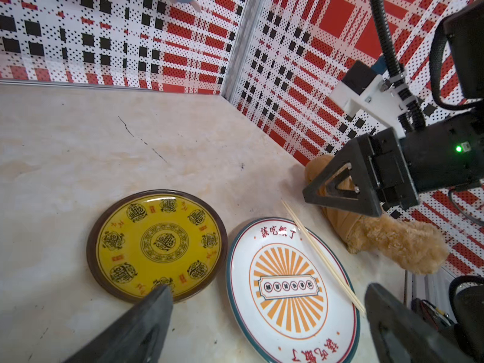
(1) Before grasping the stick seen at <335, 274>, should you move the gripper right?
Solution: Yes
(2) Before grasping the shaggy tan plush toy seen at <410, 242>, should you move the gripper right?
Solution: Yes
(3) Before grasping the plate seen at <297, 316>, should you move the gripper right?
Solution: Yes
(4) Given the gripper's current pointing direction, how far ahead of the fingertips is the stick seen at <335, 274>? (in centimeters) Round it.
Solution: 16 cm ahead.
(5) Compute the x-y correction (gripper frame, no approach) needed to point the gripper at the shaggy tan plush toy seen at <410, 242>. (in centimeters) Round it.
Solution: Go 23 cm right and 14 cm down.
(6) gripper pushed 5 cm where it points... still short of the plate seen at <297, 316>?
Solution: Yes
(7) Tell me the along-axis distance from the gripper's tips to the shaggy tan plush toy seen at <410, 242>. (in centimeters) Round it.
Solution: Approx. 18 cm.
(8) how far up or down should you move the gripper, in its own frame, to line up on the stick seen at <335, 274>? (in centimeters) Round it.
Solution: It's 18 cm down in the gripper's frame.
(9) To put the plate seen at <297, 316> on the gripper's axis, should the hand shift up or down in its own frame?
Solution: It's down in the gripper's frame.
